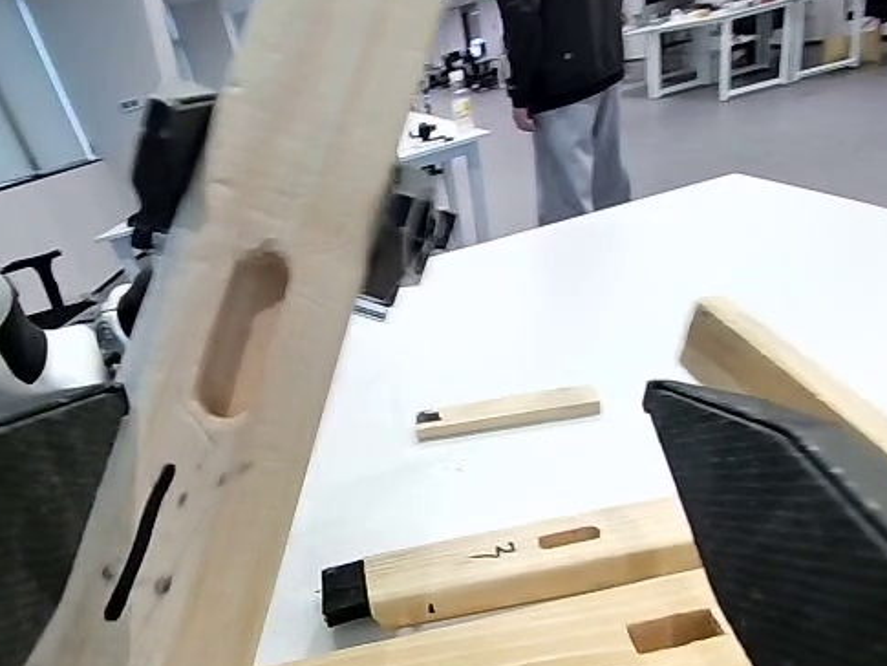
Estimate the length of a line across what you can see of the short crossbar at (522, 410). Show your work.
Actual size ~ 13.3 cm
Opposite edges: (416, 426), (599, 399)
Size in the image = sqrt((599 - 416)**2 + (426 - 399)**2) = 185 px
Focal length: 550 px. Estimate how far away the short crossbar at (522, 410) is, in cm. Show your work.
Distance from the camera = focal length * actual size / size in the image = 550 * 13.3 / 185 = 39.5 cm
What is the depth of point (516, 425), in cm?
40.8
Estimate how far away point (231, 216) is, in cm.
11.0
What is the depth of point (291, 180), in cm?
10.9
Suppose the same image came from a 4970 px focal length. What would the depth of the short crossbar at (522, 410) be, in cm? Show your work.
Distance from the camera = focal length * actual size / size in the image = 4970 * 13.3 / 185 = 357.3 cm
